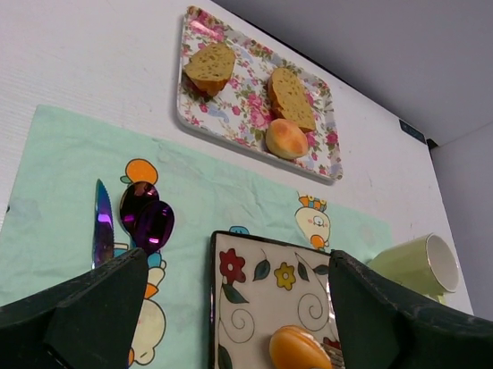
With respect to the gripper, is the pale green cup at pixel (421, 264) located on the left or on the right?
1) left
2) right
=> 2) right
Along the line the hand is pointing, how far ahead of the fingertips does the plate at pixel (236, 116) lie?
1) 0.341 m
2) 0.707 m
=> 1) 0.341 m
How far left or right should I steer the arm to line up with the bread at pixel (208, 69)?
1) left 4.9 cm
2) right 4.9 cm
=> 1) left 4.9 cm
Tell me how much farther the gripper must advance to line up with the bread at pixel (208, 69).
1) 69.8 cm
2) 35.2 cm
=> 2) 35.2 cm
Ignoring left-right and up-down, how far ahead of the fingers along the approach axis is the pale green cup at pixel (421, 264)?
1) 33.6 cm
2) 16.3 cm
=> 2) 16.3 cm
